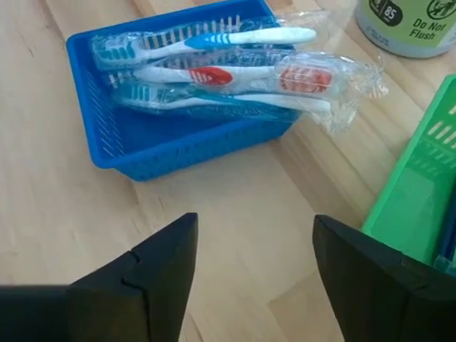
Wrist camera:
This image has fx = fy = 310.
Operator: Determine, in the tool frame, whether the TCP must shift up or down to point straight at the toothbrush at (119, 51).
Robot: up
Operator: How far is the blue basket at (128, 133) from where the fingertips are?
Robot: 0.172m
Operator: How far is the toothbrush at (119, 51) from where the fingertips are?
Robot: 0.174m
